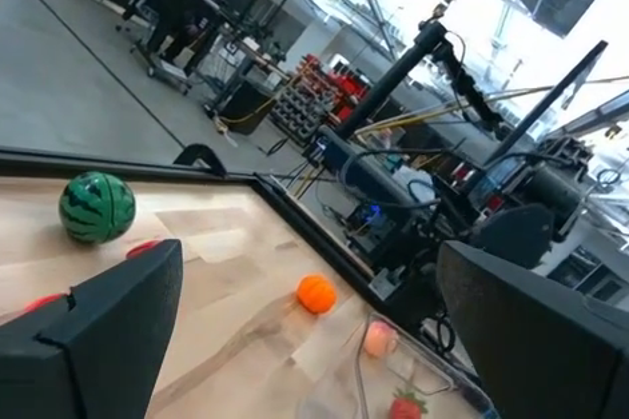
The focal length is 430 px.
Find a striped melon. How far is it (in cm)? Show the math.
Location: (98, 207)
Edges: (59, 208), (135, 208)
Span in pixels = 135 − 59 = 76 px
Real span ≈ 6.0 cm
Distance = focal length × real span / span in pixels = 430 × 6.0 / 76 = 33.9 cm
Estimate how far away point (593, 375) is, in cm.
6.2
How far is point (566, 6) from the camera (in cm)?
335.4
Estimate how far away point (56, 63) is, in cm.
262.0
